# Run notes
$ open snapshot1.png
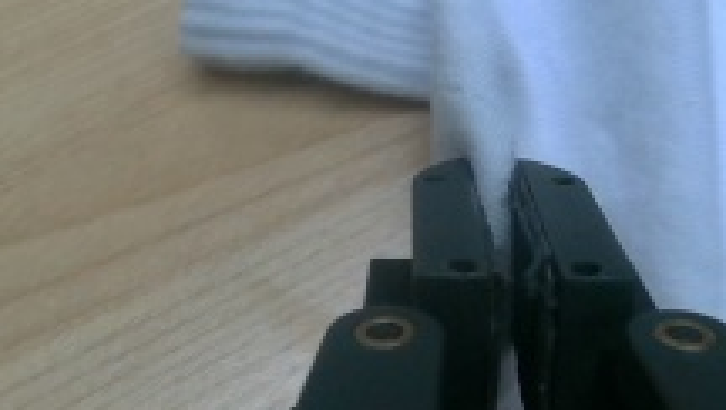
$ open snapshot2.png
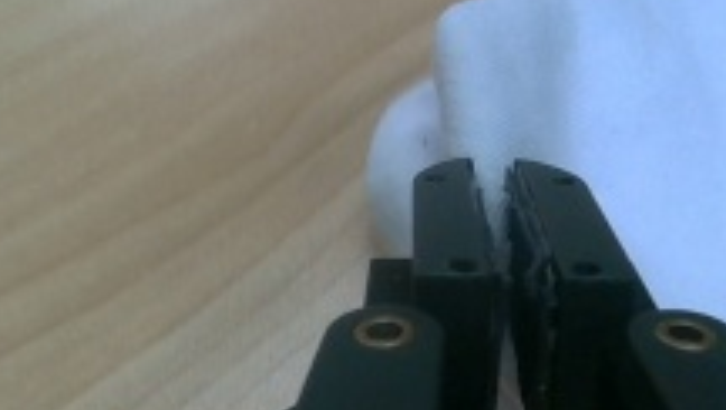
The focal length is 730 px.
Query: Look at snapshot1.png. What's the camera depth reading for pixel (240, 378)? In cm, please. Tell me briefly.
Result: Depth: 10.8 centimetres.
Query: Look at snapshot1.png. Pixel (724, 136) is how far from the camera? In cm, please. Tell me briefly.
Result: 11.5 centimetres, roughly.
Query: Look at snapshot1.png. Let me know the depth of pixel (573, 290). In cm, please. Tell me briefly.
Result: 7.6 centimetres, roughly.
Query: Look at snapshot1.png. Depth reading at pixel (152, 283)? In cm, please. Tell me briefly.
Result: Roughly 11.5 centimetres.
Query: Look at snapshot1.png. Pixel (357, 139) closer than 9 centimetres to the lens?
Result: No
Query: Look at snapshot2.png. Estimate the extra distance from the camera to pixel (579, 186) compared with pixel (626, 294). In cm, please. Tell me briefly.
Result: 2.0 centimetres behind.
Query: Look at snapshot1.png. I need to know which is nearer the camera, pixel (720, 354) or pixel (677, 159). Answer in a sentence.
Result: Pixel (720, 354) is closest.
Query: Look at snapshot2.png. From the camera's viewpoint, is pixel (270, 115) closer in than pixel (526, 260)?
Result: No
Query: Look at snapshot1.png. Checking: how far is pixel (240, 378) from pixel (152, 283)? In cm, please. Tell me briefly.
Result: Around 2.0 centimetres, point to point.
